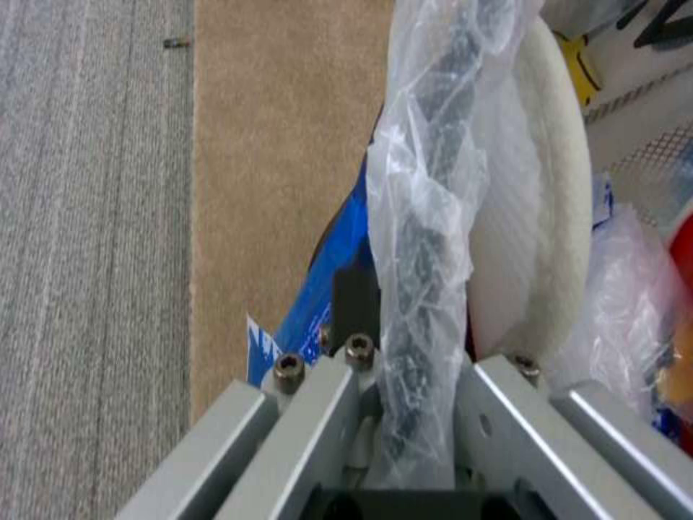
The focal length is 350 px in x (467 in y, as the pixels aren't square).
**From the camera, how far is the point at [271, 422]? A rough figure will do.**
It's about 3 inches away.

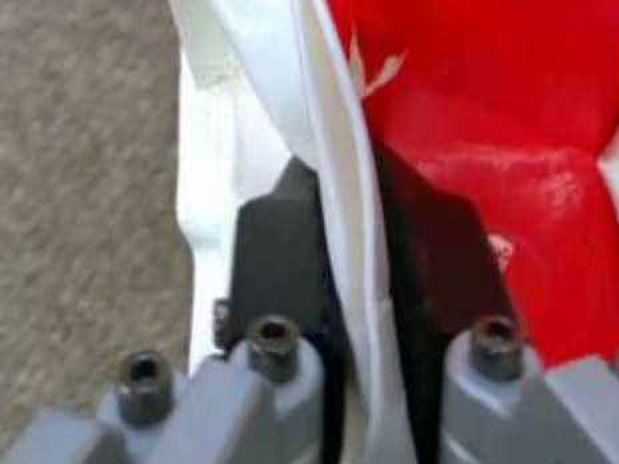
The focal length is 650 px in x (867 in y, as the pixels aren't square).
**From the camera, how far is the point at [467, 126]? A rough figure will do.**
It's about 5 inches away.

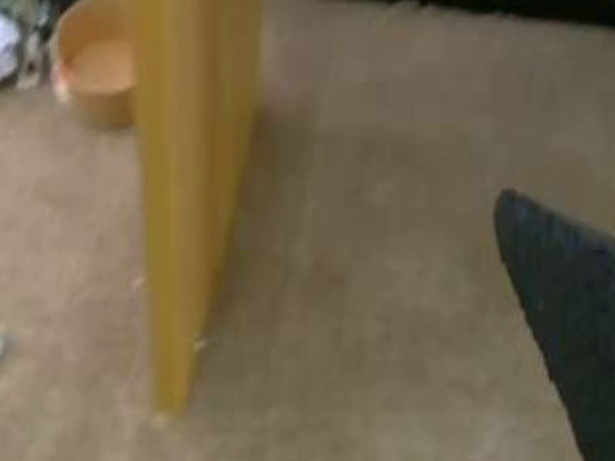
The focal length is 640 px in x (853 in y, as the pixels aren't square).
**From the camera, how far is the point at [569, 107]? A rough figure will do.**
It's about 35 inches away.

